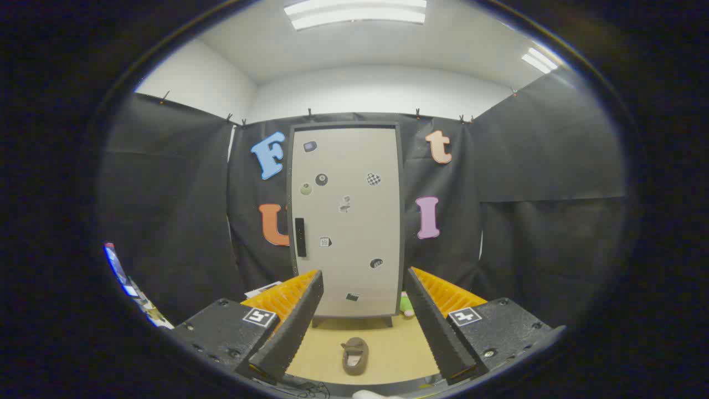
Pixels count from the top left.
sensor-to-point at (x=344, y=276) distance: 55.1 centimeters.
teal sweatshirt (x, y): Not found.
depth of the point at (x=337, y=255): 55.5 centimeters.
the shoe cabinet observed depth: 56.1 centimeters.
the black handle camera range: 54.7 centimeters.
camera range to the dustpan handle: Not in view.
